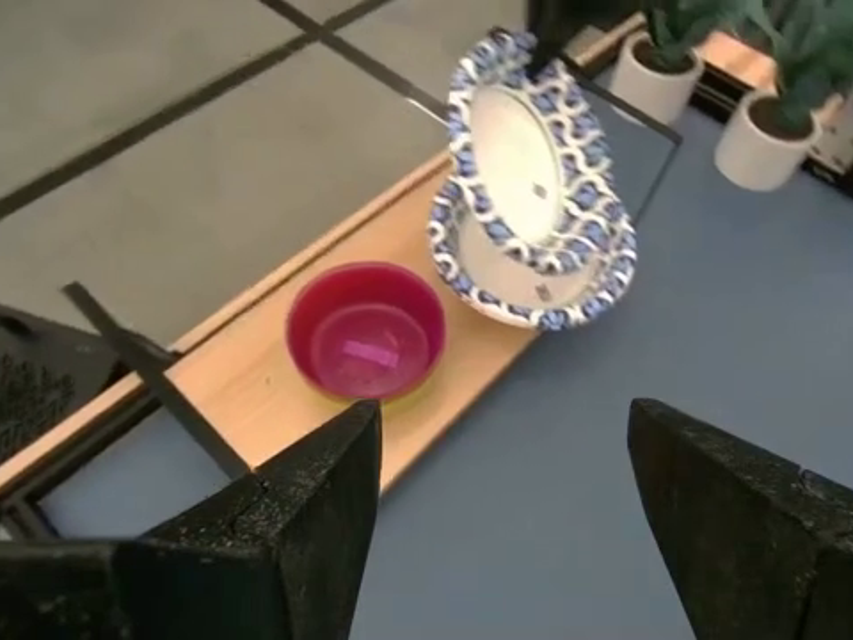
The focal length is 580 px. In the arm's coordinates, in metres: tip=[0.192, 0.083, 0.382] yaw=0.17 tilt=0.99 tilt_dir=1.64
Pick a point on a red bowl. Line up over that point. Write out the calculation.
Red bowl: pixel (365, 338)
Where the gripper would land: below the picture
Error right in the picture ≈ -0.041 m
Error up in the picture ≈ 0.216 m
Picture right, in the arm's axes = (cos(yaw), sin(yaw)) = (cos(0.17), sin(0.17)) = (0.986, 0.169)
Picture up, in the arm's axes = (-sin(yaw), cos(yaw)) = (-0.169, 0.986)
Move = error right × picture right + error up × picture up = -0.041 × (0.986, 0.169) + 0.216 × (-0.169, 0.986) = (-0.077, 0.206) m
Target = tip + move = (0.192, 0.083) + (-0.077, 0.206) = (0.115, 0.289) m
Length of the move = √((-0.077)² + 0.206²) = 0.220 m
Already lined up (within 0.02 m)? 0.220 ≥ 0.02, so no
